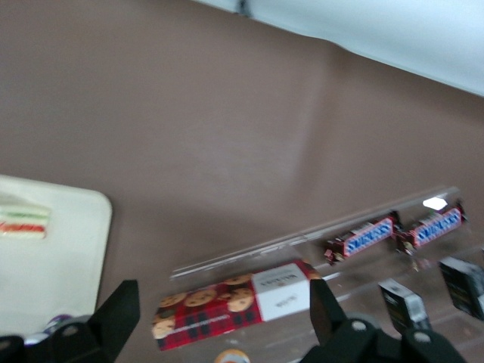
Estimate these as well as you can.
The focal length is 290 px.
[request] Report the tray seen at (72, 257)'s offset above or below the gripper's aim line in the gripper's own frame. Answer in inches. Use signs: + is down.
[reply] 4.4
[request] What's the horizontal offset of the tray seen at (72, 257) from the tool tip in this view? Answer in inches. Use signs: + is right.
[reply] -10.9
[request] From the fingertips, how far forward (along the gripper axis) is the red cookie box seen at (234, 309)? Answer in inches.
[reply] 8.6
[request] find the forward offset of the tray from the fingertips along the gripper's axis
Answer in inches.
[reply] 12.1
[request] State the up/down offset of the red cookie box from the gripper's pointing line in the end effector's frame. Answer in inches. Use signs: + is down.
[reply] 5.8
